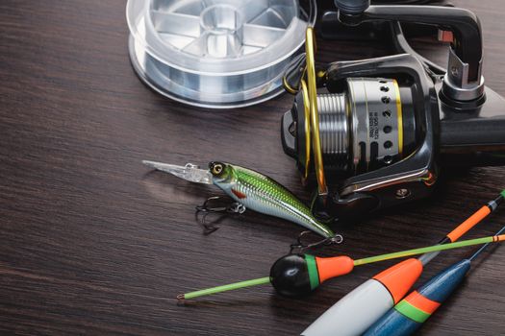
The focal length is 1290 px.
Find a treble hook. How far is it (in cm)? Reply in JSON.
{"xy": [315, 245], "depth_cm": 60.1}
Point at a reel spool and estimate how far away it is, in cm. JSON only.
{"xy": [358, 126], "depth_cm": 59.4}
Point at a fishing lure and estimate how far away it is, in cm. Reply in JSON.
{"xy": [252, 193], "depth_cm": 60.9}
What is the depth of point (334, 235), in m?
0.604
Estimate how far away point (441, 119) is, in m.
0.599
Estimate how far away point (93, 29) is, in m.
0.708
